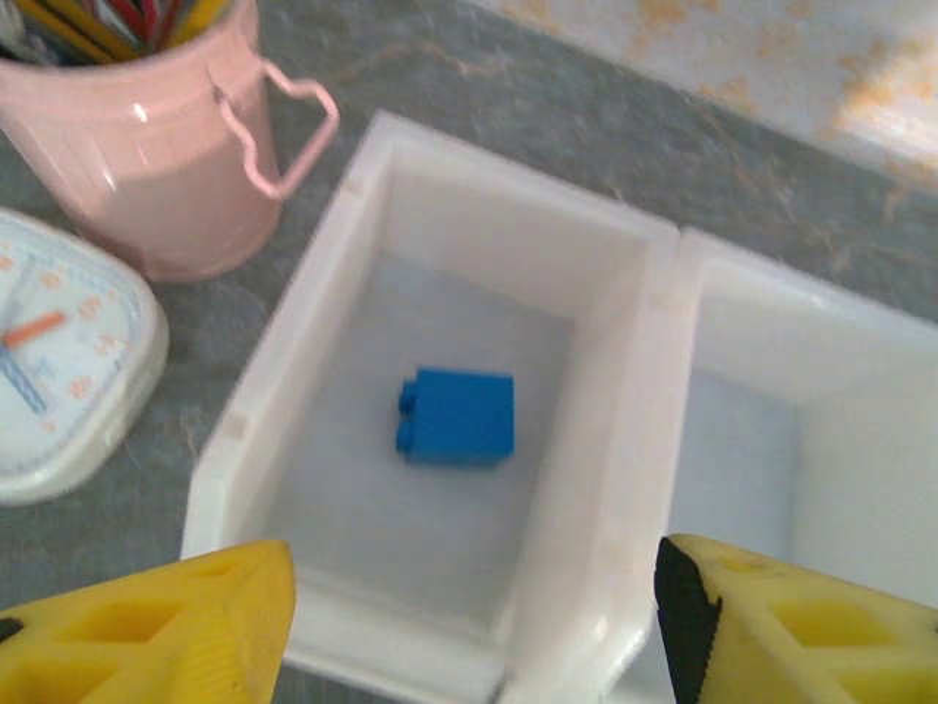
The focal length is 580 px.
(1) In centimeters, how far is the white dial timer from the fingertips along x, y and z, given camera axes x right, y down, z forward? Positive values mean it lies in that axis's positive direction from the fingertips.
Solution: (-14.2, -3.0, 10.6)
